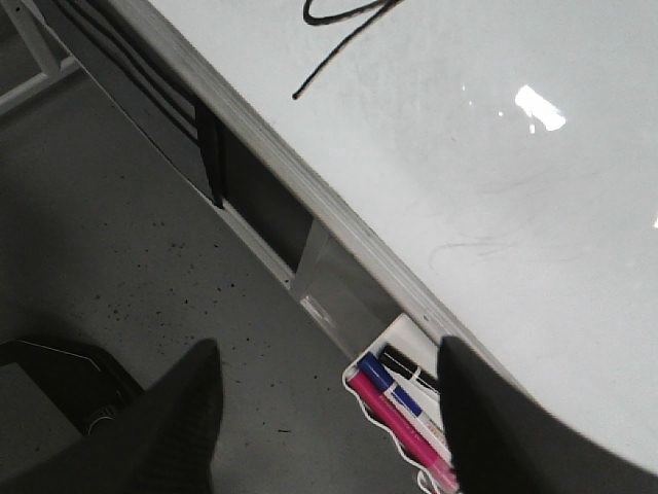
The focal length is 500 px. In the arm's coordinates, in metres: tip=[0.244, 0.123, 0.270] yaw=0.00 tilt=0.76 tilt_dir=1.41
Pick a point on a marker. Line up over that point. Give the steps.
Marker: at (360, 383)
Spot straight below the gripper: (263, 440)
Gap right in the picture ≈ 0.066 m
Gap up in the picture ≈ 0.030 m
Picture right, in the arm's axes = (cos(yaw), sin(yaw)) = (cos(0.00), sin(0.00)) = (1.000, 0.000)
Picture up, in the arm's axes = (-sin(yaw), cos(yaw)) = (0.000, 1.000)
Move = gap right * picture right + gap up * picture up = 0.066 * (1.000, 0.000) + 0.030 * (0.000, 1.000) = (0.066, 0.030) m
Target = tip + move = (0.244, 0.123) + (0.066, 0.030) = (0.310, 0.153) m
Distance to move = sqrt(0.066^2 + 0.030^2) = 0.072 m
Already lined up (within 0.02 m)? 0.072 >= 0.02, so no
